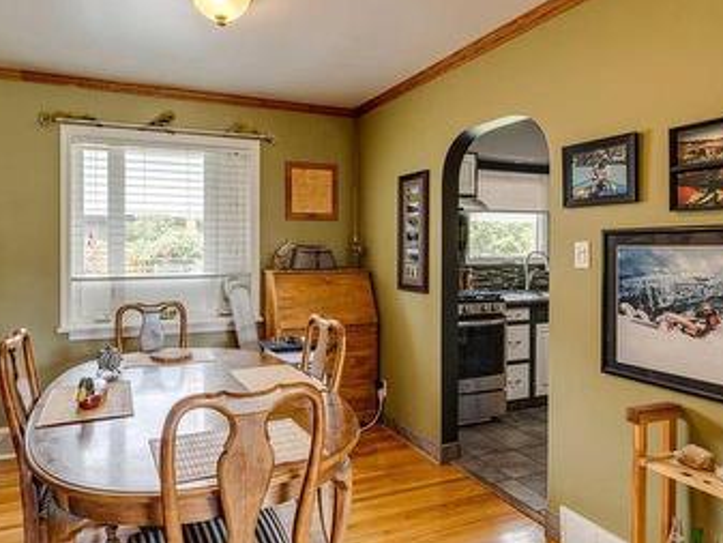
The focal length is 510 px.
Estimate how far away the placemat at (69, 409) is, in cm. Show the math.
Edge pixels: (38, 415), (133, 404)
Actual span ≈ 34.9 cm
Span in the image = √((133 − 38)² + (415 − 404)²) = 96 px
Distance from the camera = focal length × actual span ÷ span in the image = 510 × 34.9 ÷ 96 = 185.4 cm
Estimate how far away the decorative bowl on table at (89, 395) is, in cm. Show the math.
Edge pixels: (88, 376), (88, 410)
Actual span ≈ 12.7 cm
Span in the image = 410 − 376 = 34 px
Distance from the camera = focal length × actual span ÷ span in the image = 510 × 12.7 ÷ 34 = 190.5 cm
